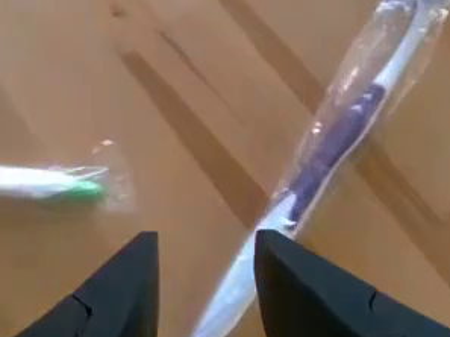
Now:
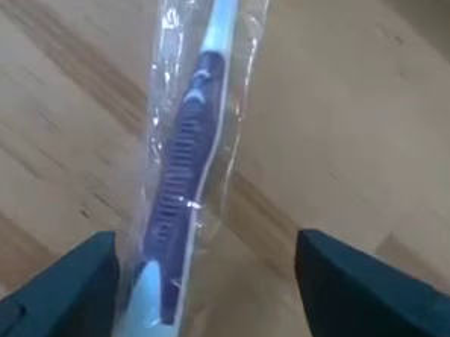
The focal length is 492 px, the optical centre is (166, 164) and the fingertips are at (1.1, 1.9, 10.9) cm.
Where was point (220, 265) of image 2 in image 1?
[355, 202]
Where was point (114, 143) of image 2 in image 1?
[293, 111]
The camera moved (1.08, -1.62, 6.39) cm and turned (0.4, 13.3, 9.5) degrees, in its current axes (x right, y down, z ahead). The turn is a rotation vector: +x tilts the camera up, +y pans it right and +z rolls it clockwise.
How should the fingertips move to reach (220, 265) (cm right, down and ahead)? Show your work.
Match in image 1: (355, 202)
Lens distortion: small
Without the rotation = (355, 202) rotated by (-0.4, -13.3, -9.5) degrees = (237, 182)
Disparity in y = 182 - 265 = -83 px
Pixels from centre = 182 - 164 = 18 px
Depth = (focal length * move down - pixels from centre * move ahead) / disparity = (492 * (-1.62) - 18 * 6.39) / (-83) = (-797.04 - 115.02) / (-83) = -912.06 / (-83) = 11.0 cm
Right of the camera = (x - centre x) * depth / focal length = (220 - 166) * 11.0 / 492 = 1.2 cm
Down from the camera = (y - centre y) * depth / focal length = (265 - 164) * 11.0 / 492 = 2.3 cm
Offset = (right, down, depth) - fingertips = (1.2, 2.3, 11.0) - (1.1, 1.9, 10.9) = (0.1, 0.4, 0.1) cm
Between the fingers? yes
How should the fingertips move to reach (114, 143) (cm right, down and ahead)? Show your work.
Match in image 1: (293, 111)
Lens distortion: small
Without the rotation = (293, 111) rotated by (-0.4, -13.3, -9.5) degrees = (167, 106)
Disparity in x = 167 - 114 = 53 px
Pixels from centre = 167 - 166 = 1 px
Depth = (focal length * move right - pixels from centre * move ahead) / disparity = (492 * 1.08 - 1 * 6.39) / 53 = (531.36 - 6.39) / 53 = 524.97 / 53 = 9.9 cm
Right of the camera = (x - centre x) * depth / focal length = (114 - 166) * 9.9 / 492 = -1.0 cm
Down from the camera = (y - centre y) * depth / focal length = (143 - 164) * 9.9 / 492 = -0.4 cm
Offset = (right, down, depth) - fingertips = (-1.0, -0.4, 9.9) - (1.1, 1.9, 10.9) = (-2.1, -2.3, -1.0) cm
Between the fingers? no
